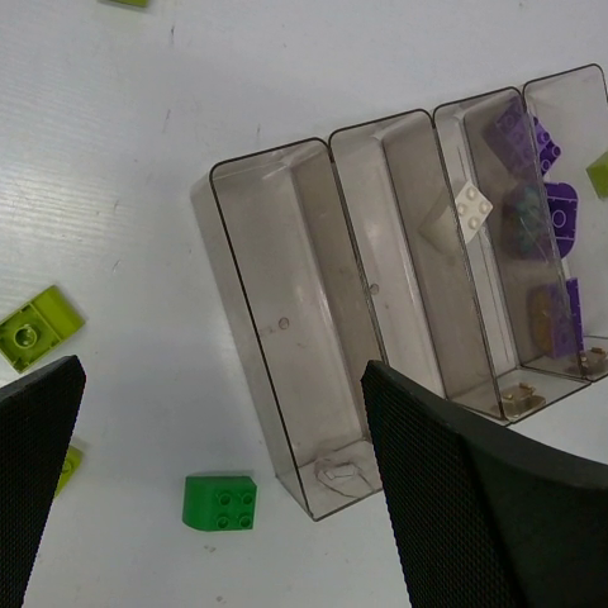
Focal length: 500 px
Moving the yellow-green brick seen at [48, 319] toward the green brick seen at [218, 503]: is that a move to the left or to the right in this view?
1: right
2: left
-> 1
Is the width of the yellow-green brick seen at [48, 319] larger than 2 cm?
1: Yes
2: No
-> 1
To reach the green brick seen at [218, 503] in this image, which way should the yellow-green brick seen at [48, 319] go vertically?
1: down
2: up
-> 1
